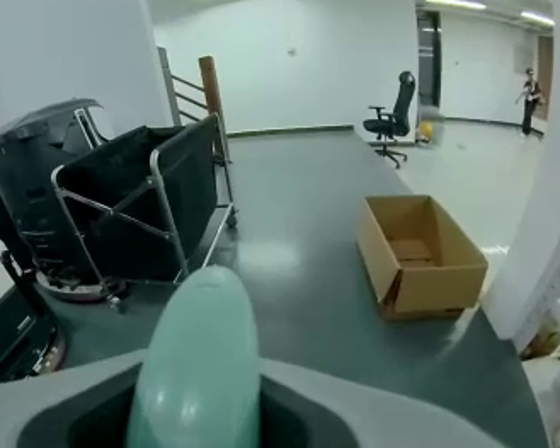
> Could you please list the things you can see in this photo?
I can see a cardboard box, a black office chair, a black fabric cart with a metal frame, dark machines on the left, a person in the background and a rounded teal object in front.
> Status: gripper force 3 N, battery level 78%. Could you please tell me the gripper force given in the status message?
The gripper force is 3 N.
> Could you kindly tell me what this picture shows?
It shows an indoor room with white walls, where an open box and a wheeled cart stand on a smooth floor, seen from behind a rounded teal object.
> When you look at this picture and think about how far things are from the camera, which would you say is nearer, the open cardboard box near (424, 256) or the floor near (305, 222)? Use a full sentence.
Looking at the open cardboard box near (424, 256) and the floor near (305, 222), what sits nearer the lens is the open cardboard box.
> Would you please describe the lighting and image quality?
Indoor lighting, slightly soft, wide-angle distortion.
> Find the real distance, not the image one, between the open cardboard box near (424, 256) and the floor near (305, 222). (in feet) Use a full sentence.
Measured in 3D, the distance from the open cardboard box near (424, 256) to the floor near (305, 222) is 2.5ft.
